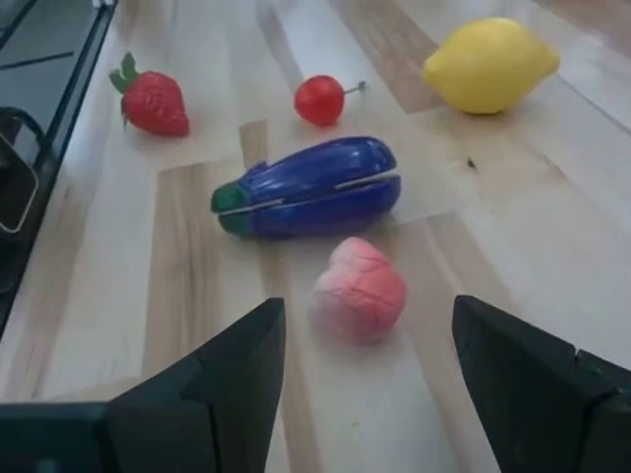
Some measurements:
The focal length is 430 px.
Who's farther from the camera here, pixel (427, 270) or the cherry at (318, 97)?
The cherry at (318, 97) is the more distant one.
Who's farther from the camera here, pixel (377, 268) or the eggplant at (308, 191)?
The eggplant at (308, 191) is the more distant one.
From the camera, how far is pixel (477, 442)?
11.2 cm or so.
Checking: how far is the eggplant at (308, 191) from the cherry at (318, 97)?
Around 7.8 cm.
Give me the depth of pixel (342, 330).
Around 13.1 cm.
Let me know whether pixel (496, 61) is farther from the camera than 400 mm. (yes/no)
No.
